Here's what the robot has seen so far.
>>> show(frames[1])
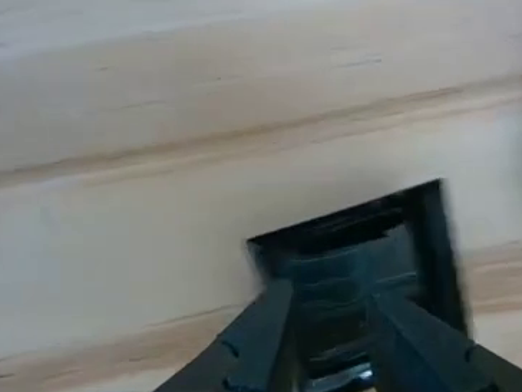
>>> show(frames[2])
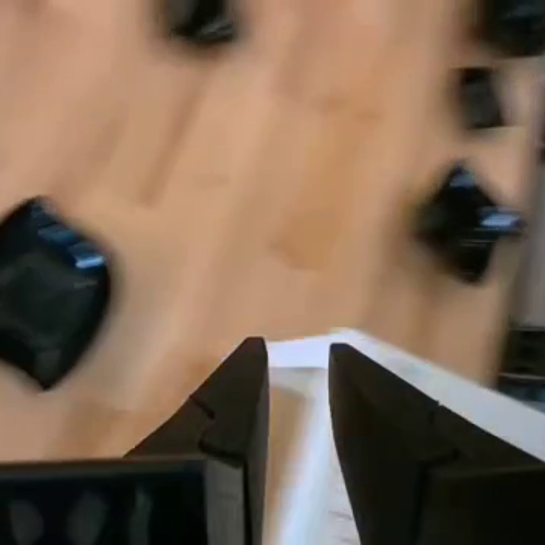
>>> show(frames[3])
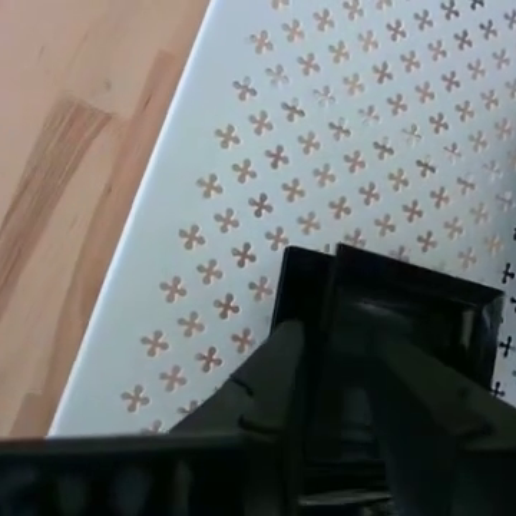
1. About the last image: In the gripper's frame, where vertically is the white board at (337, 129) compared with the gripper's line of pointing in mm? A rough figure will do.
45 up
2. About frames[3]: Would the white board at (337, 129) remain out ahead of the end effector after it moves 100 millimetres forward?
no
